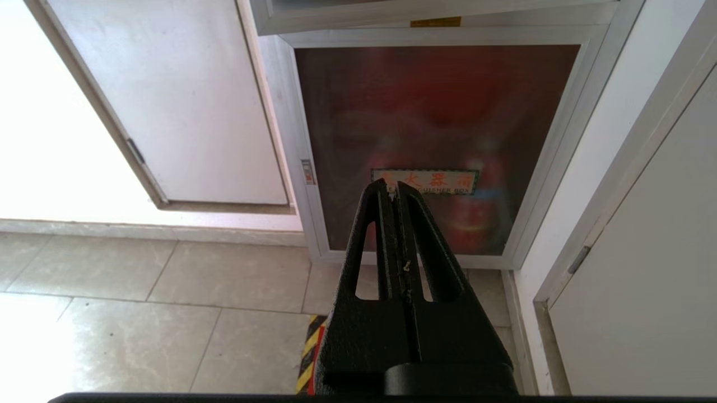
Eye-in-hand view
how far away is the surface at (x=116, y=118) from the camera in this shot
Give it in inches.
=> 44.7 inches.
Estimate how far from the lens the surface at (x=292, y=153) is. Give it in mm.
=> 892 millimeters.
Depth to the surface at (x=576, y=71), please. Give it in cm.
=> 67.1 centimeters.
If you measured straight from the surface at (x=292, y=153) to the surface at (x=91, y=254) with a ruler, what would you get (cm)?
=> 113.7 centimeters.
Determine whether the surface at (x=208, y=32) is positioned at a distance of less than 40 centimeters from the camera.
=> No.
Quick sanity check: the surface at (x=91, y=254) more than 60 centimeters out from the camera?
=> Yes.
